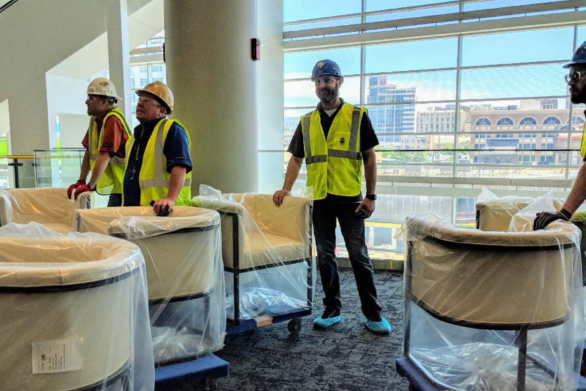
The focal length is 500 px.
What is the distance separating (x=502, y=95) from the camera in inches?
389

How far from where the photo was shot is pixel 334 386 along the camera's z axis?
7.26 ft

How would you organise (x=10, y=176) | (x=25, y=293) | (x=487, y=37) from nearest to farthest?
(x=25, y=293) < (x=10, y=176) < (x=487, y=37)

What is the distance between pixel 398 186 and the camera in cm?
443

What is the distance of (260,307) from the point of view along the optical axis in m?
2.74

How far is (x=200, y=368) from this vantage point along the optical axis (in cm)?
198

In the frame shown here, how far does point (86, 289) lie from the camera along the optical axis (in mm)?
1156

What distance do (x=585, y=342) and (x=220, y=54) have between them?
274cm

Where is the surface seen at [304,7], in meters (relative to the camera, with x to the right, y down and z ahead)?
(0.24, -3.97, 10.58)

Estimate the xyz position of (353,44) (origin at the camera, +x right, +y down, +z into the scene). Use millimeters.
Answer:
(1190, -3013, 10064)

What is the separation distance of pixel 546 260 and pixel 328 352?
1252mm

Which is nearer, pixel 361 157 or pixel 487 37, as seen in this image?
pixel 361 157

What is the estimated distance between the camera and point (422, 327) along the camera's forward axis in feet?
6.78

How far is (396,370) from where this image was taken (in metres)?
2.17

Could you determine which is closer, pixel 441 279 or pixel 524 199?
pixel 441 279

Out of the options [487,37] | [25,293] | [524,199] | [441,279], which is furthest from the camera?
[487,37]

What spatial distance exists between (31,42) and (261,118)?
520 cm

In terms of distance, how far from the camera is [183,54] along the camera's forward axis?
3.51 metres

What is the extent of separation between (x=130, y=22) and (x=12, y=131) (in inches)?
87.4

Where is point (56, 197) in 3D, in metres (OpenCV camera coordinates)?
(-1.61, 0.02, 3.29)

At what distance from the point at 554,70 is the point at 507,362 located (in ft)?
29.2

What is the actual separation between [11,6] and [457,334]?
277 inches

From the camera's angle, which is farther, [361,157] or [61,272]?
[361,157]
